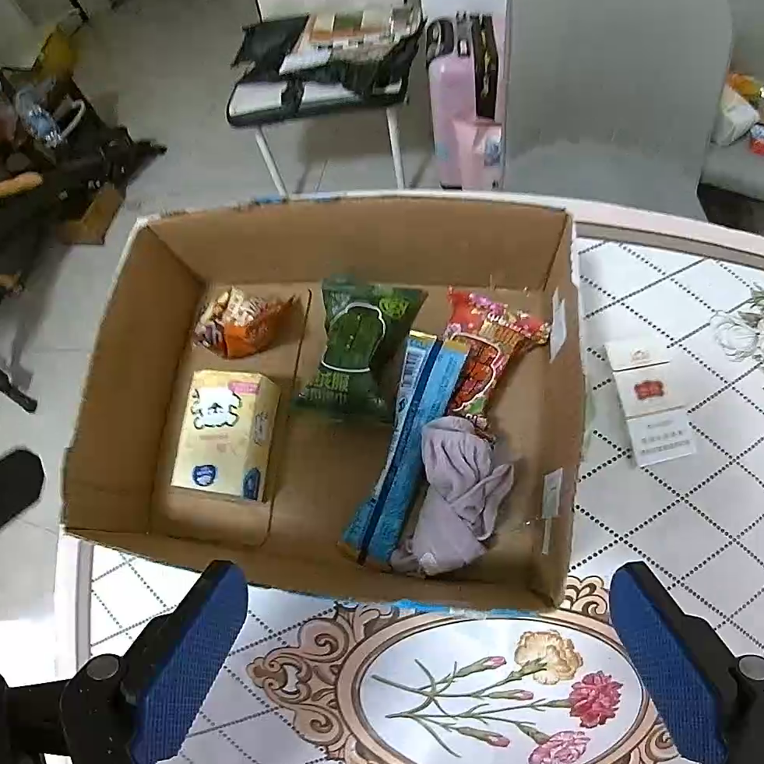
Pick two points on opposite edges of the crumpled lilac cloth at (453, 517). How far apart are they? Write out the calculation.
True span: about 9.8 cm
Opposite edges: (441, 573), (474, 427)
Span in pixels = sqrt((474 - 441)^2 + (573 - 427)^2) = 150 px
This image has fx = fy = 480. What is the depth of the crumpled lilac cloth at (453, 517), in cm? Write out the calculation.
Distance from the camera = focal length * true span / span in pixels = 480 * 9.8 / 150 = 31.4 cm
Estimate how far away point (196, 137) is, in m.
1.43
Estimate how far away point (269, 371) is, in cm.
38.8
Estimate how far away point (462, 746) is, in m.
0.32
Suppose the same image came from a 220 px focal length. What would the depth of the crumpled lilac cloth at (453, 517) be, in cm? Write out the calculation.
Distance from the camera = focal length * true span / span in pixels = 220 * 9.8 / 150 = 14.4 cm
